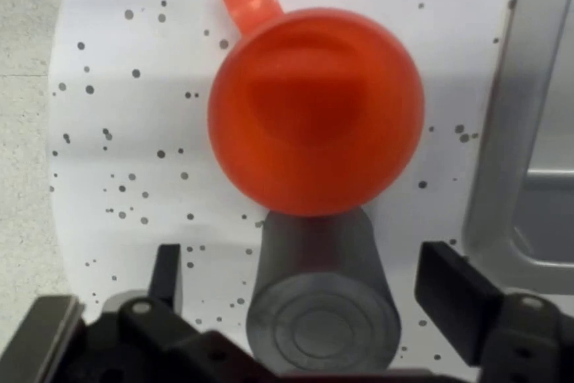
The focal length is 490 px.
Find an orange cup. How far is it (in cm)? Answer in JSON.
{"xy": [317, 113], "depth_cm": 16.2}
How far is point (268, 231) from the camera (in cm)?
16.4
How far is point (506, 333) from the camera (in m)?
0.099
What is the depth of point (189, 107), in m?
0.181
